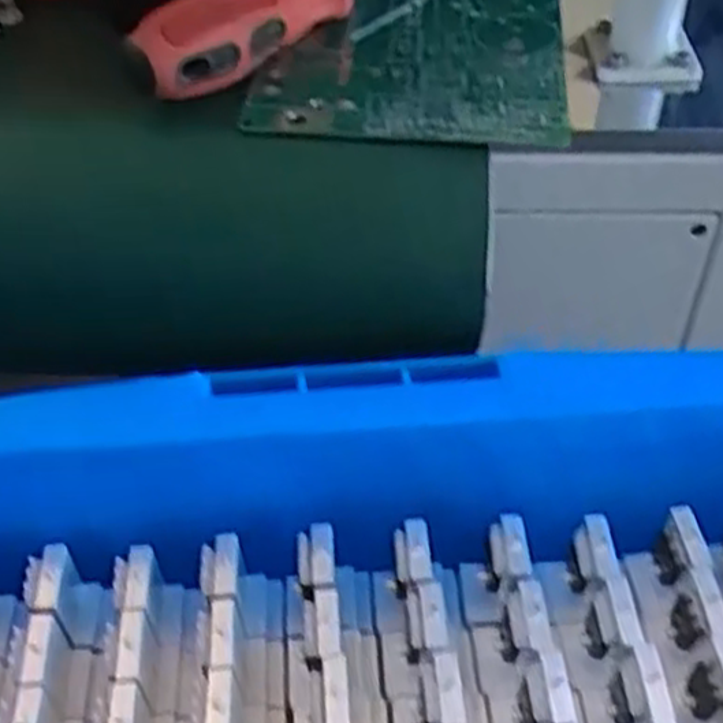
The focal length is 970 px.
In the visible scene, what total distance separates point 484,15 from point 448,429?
0.195 m

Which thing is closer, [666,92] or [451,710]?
[451,710]

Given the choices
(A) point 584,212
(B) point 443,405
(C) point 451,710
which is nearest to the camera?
(C) point 451,710

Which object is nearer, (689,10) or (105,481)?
(105,481)

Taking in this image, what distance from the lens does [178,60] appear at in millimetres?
359

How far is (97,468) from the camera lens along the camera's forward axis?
345mm

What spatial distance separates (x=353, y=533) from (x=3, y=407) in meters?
0.137

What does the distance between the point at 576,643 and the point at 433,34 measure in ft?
0.842

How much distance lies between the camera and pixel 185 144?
376 mm

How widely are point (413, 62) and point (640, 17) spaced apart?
0.840 feet

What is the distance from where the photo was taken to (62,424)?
344mm

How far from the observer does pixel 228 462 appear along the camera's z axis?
35.0 cm

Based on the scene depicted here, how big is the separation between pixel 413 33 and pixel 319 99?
77mm

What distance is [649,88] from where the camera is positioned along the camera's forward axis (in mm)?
604

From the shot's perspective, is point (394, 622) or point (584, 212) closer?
point (394, 622)

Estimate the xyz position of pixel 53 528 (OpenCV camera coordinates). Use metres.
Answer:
(-0.113, 0.061, 0.360)

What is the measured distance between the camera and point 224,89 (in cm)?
38.1

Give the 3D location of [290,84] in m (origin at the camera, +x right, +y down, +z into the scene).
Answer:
(-0.028, -0.109, 0.381)

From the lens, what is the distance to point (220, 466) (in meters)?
0.350

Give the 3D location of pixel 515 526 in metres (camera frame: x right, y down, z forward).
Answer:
(0.056, 0.060, 0.356)

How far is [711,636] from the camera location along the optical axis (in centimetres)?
32.7

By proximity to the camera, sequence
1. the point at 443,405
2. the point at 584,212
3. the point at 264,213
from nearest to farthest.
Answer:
the point at 443,405, the point at 264,213, the point at 584,212

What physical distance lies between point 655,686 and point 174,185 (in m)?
0.258
